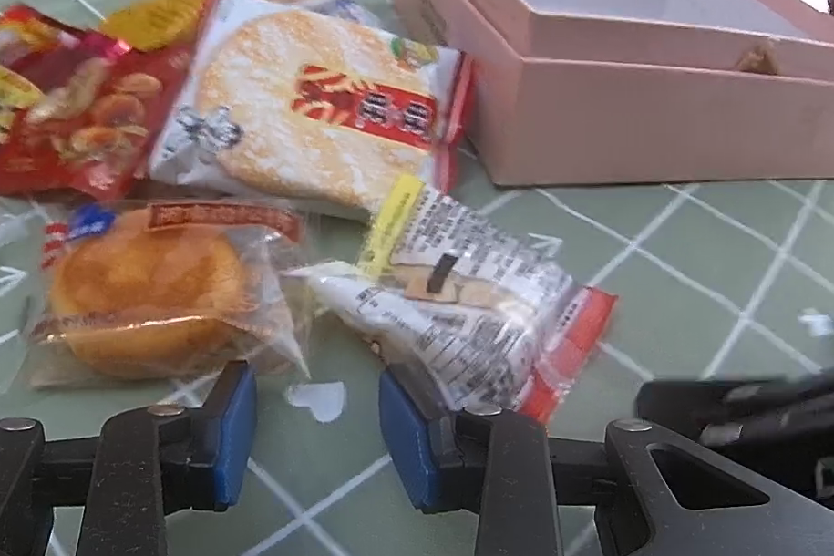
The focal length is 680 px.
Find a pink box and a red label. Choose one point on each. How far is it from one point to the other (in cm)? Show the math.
Pink box: pixel (607, 36), depth: about 21.2 cm
Red label: pixel (334, 97), depth: about 22.5 cm
Offset across the image: about 9.6 cm
Depth offset = 22.5 - 21.2 = 1.3 cm
Distance = sqrt(offset across the image^2 + depth offset^2) = sqrt(9.6^2 + 1.3^2) = 9.7 cm
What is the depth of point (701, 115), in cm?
23.3
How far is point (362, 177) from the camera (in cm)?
21.3
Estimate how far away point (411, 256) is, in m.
0.190
